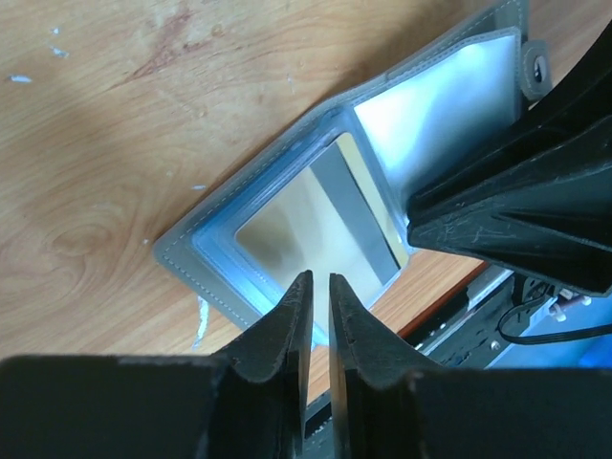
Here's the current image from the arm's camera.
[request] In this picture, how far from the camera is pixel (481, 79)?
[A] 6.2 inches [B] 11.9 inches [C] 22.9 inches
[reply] [A] 6.2 inches
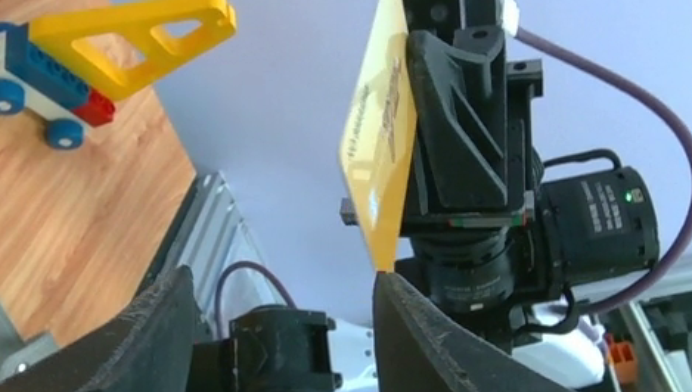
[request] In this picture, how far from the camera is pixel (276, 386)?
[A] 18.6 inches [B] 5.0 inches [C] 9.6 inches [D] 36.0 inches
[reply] [A] 18.6 inches
